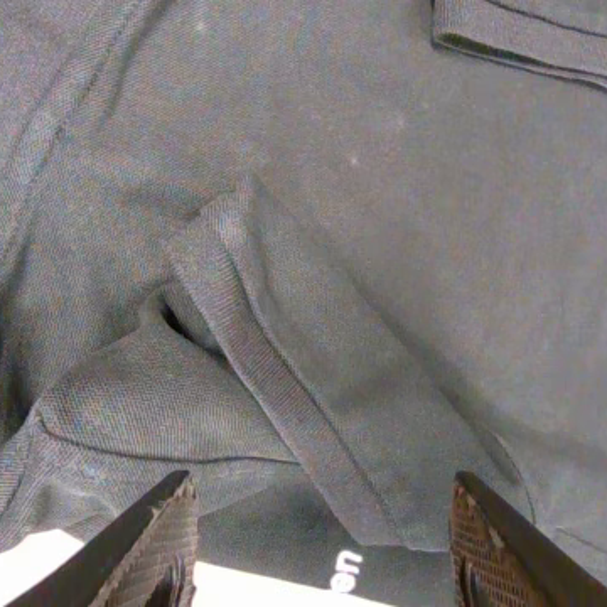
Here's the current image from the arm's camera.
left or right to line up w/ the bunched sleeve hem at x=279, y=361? Left!
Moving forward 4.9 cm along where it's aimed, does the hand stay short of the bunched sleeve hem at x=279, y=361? yes
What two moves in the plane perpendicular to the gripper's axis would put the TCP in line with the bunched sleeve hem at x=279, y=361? 1.6 cm left, 2.5 cm down
